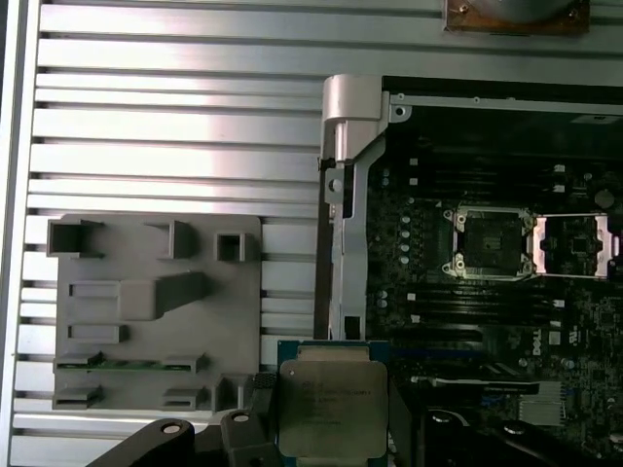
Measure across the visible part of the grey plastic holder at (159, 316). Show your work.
Real size ≈ 21.7 cm
Edge pixels: (57, 312), (259, 312)
Apparent size = 259 − 57 = 202 px
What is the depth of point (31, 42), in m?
0.430
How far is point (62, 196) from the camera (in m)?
0.424
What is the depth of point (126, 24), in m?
0.431
